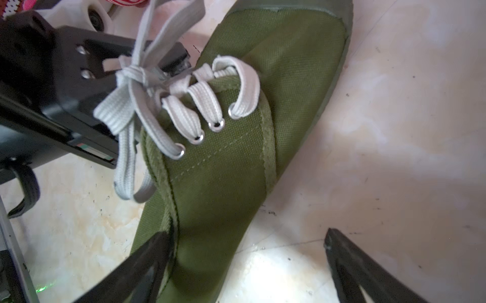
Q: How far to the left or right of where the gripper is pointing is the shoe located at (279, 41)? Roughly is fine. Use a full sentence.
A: Relative to the jaws, the side-to-side position of the shoe is 19 mm to the right.
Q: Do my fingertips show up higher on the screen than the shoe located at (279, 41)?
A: No.
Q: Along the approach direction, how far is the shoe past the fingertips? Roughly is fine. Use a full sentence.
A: Along the gripper's pointing direction, the shoe lies ahead of the fingertips by 54 mm.
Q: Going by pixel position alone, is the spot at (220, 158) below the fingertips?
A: No.
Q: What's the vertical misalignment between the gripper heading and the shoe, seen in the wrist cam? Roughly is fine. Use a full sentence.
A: To bring the jaws onto the shoe vertically in the wrist view, the gripper should travel 96 mm up.
